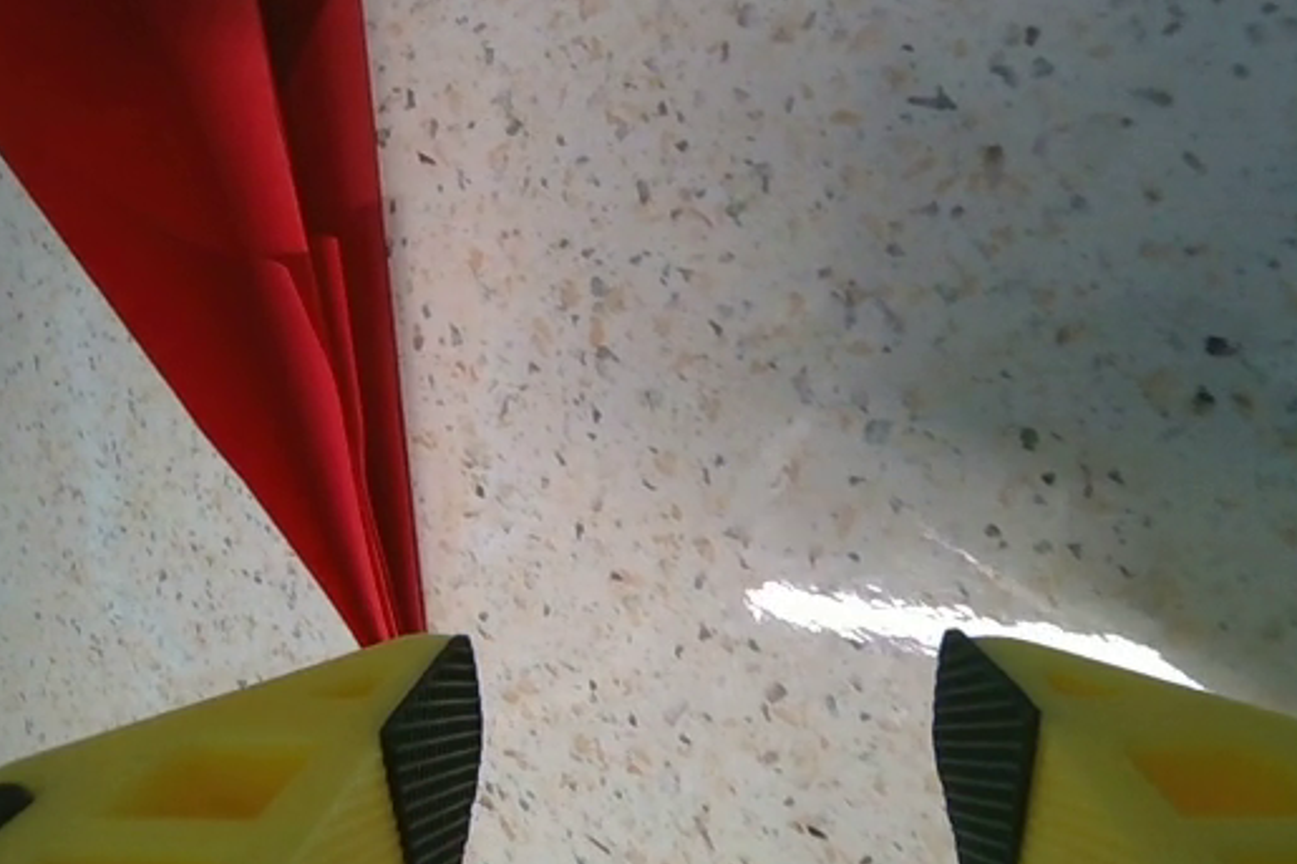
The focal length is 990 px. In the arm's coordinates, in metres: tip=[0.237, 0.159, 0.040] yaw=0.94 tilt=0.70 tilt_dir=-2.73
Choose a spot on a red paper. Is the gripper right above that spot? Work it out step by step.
Red paper: at (162, 31)
Spot straight below the gripper: (871, 572)
Offset right in the picture: about -0.131 m
Offset up in the picture: about 0.075 m
Picture right, in the arm's axes = (cos(yaw), sin(yaw)) = (cos(0.94), sin(0.94)) = (0.590, 0.808)
Picture up, in the arm's axes = (-sin(yaw), cos(yaw)) = (-0.808, 0.590)
Move = offset right * picture right + offset up * picture up = -0.131 * (0.590, 0.808) + 0.075 * (-0.808, 0.590) = (-0.138, -0.062) m
Target = tip + move = (0.237, 0.159) + (-0.138, -0.062) = (0.099, 0.097) m
Length of the move = sqrt((-0.138)^2 + (-0.062)^2) = 0.151 m
Lined up (within 0.02 m)? 0.151 >= 0.02, so no
